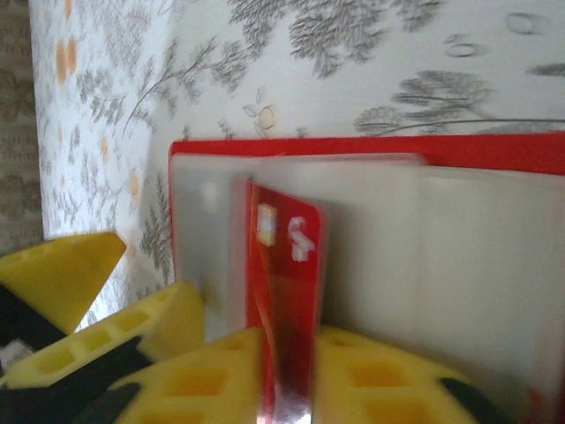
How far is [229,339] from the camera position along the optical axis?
0.082 meters

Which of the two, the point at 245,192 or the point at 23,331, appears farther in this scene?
the point at 23,331

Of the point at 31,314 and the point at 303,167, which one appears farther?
the point at 31,314

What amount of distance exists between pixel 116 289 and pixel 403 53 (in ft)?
0.807

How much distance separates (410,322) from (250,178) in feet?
0.217

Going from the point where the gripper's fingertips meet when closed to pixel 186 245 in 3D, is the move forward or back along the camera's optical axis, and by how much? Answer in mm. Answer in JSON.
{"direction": "forward", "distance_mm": 65}

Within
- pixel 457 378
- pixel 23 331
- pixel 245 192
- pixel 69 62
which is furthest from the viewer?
pixel 69 62

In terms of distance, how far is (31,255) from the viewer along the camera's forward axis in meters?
0.183

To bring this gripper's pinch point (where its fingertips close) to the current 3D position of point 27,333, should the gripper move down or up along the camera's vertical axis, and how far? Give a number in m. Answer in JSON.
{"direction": "down", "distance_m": 0.030}

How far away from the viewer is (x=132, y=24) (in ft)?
0.614

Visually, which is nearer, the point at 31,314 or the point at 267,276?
the point at 267,276

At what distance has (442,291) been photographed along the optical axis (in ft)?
0.228

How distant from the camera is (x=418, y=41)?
2.99 inches

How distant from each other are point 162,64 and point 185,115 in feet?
0.111

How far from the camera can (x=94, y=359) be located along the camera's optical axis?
10.1 cm

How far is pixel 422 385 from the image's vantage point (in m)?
0.061

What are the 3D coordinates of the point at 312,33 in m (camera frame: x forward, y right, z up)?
(0.097, 0.008, 0.051)

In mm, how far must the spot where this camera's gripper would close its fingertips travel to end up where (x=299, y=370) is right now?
8

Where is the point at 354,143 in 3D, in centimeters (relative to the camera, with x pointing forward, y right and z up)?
(8.9, 1.8, 1.8)

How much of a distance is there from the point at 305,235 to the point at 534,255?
4.6 centimetres

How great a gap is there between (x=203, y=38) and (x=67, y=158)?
256mm

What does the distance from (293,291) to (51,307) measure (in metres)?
0.169

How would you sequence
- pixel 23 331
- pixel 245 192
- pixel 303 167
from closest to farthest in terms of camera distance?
pixel 303 167 → pixel 245 192 → pixel 23 331

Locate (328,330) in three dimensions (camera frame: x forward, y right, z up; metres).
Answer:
(0.085, 0.011, -0.029)

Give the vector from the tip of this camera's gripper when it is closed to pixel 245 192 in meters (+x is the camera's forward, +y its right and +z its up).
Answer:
(0.024, -0.015, 0.042)

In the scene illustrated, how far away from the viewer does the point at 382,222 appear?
0.078 metres

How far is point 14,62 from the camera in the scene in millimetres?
457
